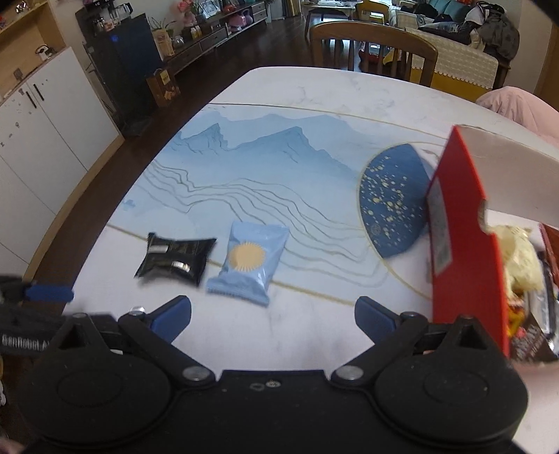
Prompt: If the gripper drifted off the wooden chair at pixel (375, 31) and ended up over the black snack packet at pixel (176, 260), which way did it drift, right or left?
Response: left

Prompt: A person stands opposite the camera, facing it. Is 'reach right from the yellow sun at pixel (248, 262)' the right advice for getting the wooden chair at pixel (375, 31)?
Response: no

